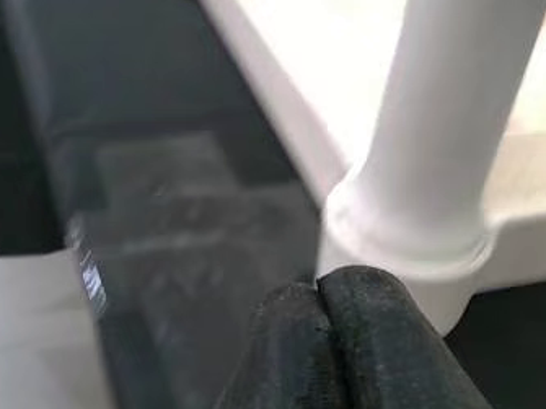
Query: camera to the surface at (x=196, y=308) distance pls
I need it in m.
Result: About 0.204 meters.
Query: The surface at (x=491, y=39) — depth in m?
Result: It's roughly 0.152 meters from the lens.
Query: Checking: how far is the surface at (x=491, y=105) from my camera right now in m?
Result: Roughly 0.163 meters from the viewpoint.
Query: Next: depth of the surface at (x=313, y=119) minus depth of the surface at (x=242, y=294). I need it in m.
Result: I'd say 0.042 meters.
